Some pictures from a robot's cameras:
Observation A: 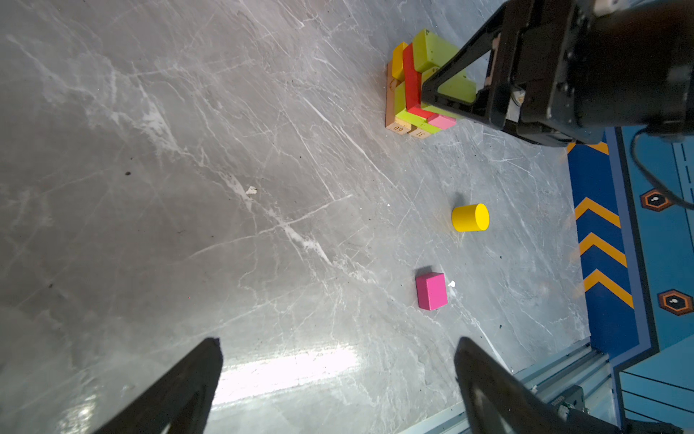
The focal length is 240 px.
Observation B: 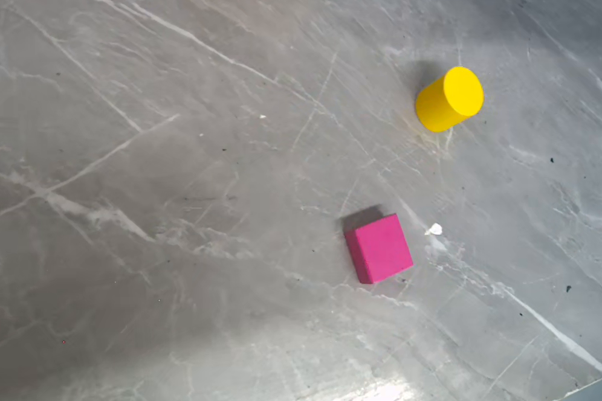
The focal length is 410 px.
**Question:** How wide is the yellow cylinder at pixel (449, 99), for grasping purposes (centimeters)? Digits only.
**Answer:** 2.8

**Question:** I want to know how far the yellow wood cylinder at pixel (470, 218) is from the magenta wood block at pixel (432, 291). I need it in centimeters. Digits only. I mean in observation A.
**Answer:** 9.7

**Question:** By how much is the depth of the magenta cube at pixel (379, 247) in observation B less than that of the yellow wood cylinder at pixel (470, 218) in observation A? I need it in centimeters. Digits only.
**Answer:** 5.6

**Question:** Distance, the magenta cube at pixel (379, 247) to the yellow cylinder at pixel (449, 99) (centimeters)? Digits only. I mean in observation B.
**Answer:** 9.5

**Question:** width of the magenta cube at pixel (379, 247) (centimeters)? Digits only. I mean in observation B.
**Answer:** 3.3

